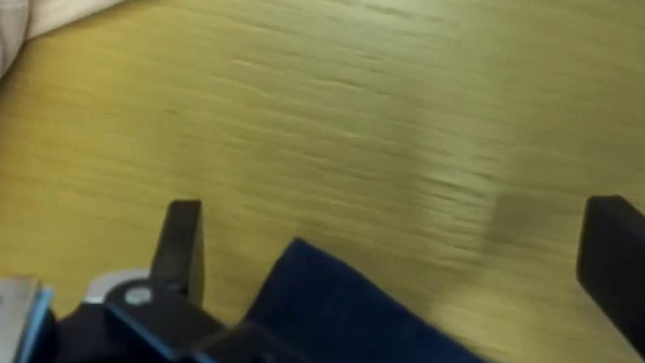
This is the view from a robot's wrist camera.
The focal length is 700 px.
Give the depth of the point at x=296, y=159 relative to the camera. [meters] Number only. 0.198
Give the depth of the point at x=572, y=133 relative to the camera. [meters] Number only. 0.200
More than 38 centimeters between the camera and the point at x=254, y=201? no
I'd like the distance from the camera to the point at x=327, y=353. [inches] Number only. 7.7
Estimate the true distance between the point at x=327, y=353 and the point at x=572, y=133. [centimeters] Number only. 9.2
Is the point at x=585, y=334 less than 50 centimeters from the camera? yes
